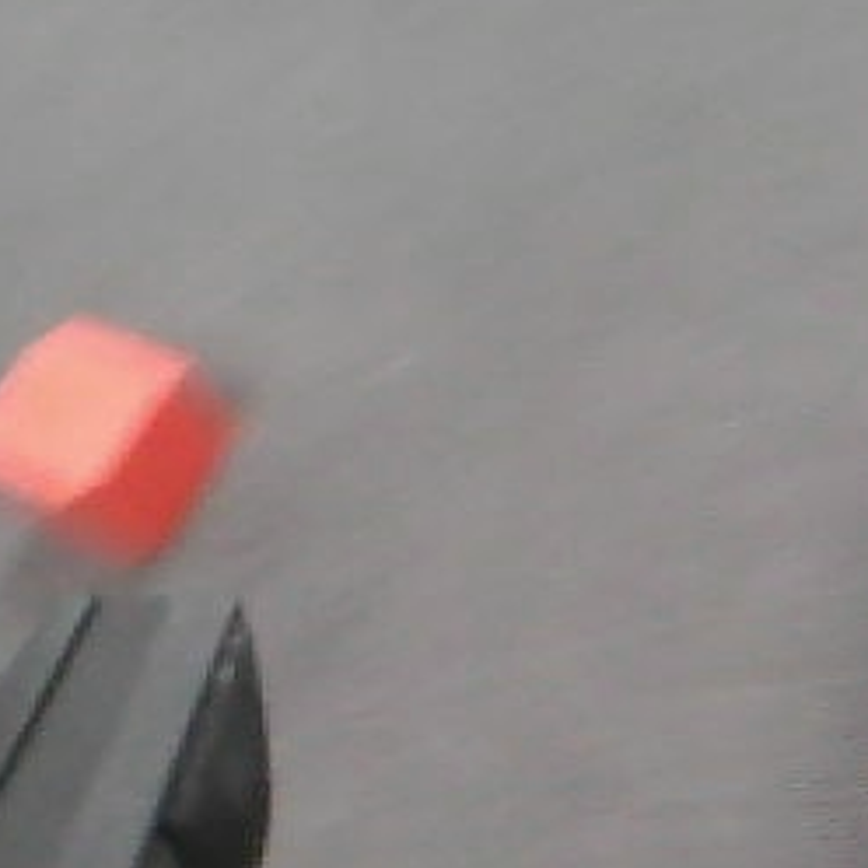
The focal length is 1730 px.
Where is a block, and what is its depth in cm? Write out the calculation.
Location: (99, 428)
Opposite edges: (7, 372), (202, 496)
Apparent span = sqrt((202 - 7)**2 + (496 - 372)**2) = 231 px
True span ~ 5.1 cm
Distance from the camera = focal length * true span / apparent span = 1730 * 5.1 / 231 = 38.2 cm
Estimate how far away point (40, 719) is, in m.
0.101
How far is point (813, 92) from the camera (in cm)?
43.5
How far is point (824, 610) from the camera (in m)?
0.356
